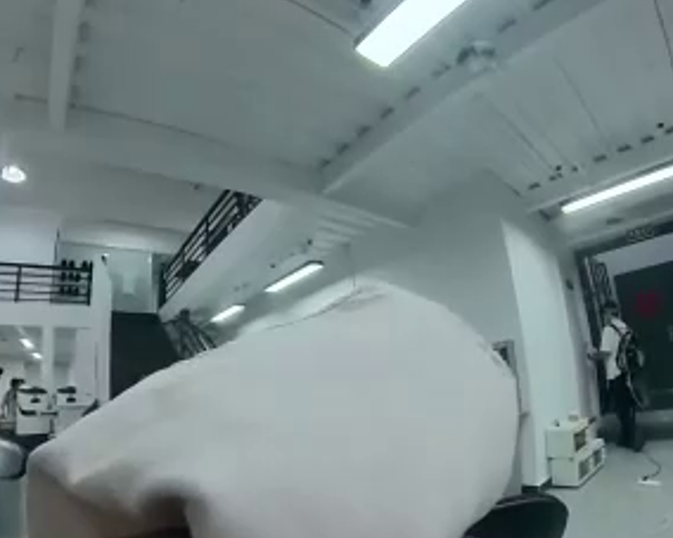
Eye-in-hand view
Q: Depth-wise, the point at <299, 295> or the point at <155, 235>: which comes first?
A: The point at <299, 295>
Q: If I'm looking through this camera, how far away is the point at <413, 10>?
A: Around 140 centimetres
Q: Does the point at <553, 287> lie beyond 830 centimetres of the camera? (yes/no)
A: No
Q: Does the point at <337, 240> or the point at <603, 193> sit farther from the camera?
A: The point at <337, 240>
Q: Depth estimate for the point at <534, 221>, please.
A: Around 390 centimetres
